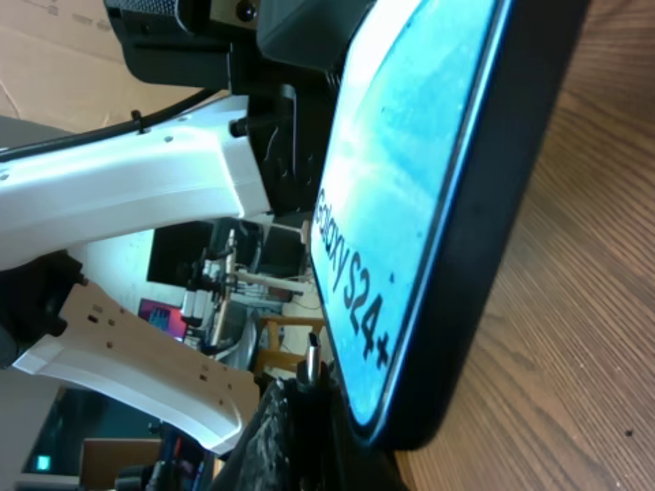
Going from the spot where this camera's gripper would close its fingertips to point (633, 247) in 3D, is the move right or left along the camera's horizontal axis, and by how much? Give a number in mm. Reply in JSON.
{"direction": "right", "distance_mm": 178}

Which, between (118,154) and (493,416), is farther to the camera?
(493,416)

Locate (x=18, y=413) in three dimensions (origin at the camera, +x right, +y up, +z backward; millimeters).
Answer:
(-3395, -1852, -4782)

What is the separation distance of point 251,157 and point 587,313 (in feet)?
0.736

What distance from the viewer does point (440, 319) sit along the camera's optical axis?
0.046 metres

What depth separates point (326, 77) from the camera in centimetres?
21.5

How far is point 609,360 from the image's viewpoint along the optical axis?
10.07 inches

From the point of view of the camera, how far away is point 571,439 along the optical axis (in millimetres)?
268

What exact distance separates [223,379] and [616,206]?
0.335 metres

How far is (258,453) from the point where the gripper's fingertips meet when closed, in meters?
0.033

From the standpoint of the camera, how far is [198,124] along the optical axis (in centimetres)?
23.0

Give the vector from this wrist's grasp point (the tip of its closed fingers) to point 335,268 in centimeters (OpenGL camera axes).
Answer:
(0.3, 3.0, 1.2)

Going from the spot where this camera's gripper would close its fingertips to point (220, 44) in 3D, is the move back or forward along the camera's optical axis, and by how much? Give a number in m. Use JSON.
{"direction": "forward", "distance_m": 0.108}

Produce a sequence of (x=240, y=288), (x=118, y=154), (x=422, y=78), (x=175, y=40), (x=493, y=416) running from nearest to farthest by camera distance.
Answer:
(x=422, y=78)
(x=175, y=40)
(x=118, y=154)
(x=493, y=416)
(x=240, y=288)

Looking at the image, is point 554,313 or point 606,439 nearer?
point 606,439

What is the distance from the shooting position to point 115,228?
25.3cm

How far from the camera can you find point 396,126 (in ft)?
0.202

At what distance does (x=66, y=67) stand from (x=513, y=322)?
2.992 ft

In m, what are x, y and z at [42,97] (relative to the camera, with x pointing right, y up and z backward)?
(-0.568, 0.295, -0.867)

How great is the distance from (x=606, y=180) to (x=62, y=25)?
36.33 inches

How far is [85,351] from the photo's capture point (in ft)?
1.026

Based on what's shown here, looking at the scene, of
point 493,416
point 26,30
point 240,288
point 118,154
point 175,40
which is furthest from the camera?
point 240,288

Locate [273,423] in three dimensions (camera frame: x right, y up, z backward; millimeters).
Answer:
(-9, -29, -72)

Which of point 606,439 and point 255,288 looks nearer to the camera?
point 606,439

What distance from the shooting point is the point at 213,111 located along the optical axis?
23.8 cm

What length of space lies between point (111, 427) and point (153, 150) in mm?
5752

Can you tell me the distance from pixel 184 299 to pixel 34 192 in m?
3.478
